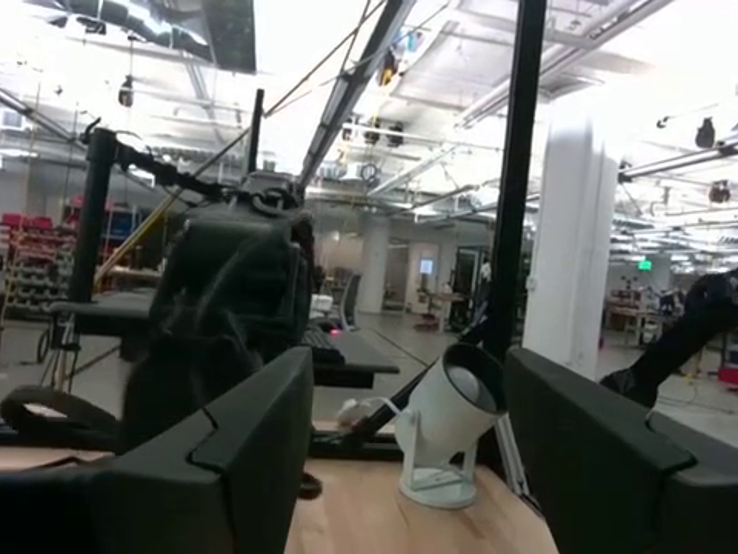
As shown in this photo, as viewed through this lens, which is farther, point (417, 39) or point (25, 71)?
point (25, 71)

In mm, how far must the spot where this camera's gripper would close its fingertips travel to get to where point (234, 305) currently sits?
133

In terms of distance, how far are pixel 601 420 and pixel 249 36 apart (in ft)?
13.116

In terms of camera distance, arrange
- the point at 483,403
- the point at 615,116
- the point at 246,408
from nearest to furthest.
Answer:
the point at 246,408, the point at 483,403, the point at 615,116

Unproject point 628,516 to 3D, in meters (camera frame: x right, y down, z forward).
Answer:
(0.034, 0.031, 0.064)

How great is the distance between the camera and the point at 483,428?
24.33 inches

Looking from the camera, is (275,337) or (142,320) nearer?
(275,337)

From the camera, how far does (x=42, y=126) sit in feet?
15.365

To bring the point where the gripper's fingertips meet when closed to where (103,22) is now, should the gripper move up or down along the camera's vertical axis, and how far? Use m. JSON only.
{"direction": "up", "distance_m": 1.811}

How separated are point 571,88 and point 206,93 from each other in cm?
314.1

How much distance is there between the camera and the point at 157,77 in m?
4.447

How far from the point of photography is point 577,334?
3.961 m

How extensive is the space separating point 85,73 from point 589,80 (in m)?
4.375

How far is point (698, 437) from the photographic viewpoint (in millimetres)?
67

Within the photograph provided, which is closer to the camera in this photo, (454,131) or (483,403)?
(483,403)

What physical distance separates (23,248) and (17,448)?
449.3cm

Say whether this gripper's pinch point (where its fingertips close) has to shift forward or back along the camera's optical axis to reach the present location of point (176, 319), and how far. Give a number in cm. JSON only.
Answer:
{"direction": "forward", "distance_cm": 10.9}

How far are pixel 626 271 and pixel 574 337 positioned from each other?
195.3cm

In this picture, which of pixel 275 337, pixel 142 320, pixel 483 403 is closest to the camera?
pixel 275 337

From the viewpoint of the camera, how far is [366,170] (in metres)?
5.496

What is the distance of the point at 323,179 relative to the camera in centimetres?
556.2

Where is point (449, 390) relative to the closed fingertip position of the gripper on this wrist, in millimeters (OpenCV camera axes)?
(89, 119, 503)

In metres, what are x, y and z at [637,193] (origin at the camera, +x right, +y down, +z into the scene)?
(2.882, -0.901, 5.353)

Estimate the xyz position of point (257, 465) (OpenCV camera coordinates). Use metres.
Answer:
(-0.015, 0.026, 0.068)

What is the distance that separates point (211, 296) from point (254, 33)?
3.830 meters

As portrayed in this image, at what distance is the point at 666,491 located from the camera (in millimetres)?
57

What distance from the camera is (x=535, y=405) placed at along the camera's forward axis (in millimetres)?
89
